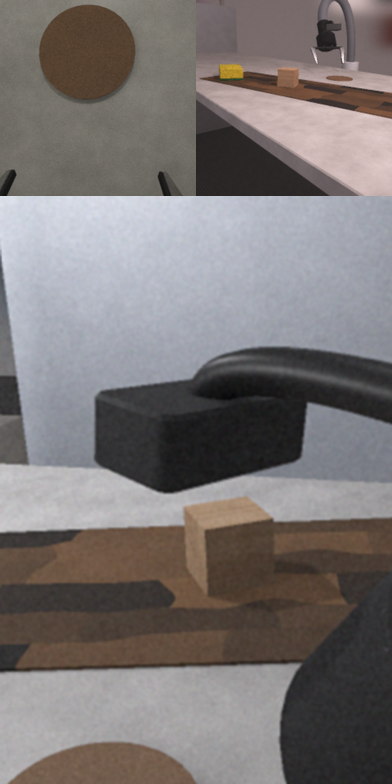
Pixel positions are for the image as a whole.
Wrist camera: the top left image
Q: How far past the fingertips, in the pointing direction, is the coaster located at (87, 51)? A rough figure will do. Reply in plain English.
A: 9 cm or so.
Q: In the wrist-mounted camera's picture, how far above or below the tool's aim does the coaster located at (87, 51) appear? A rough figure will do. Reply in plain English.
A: It's 6 cm up.
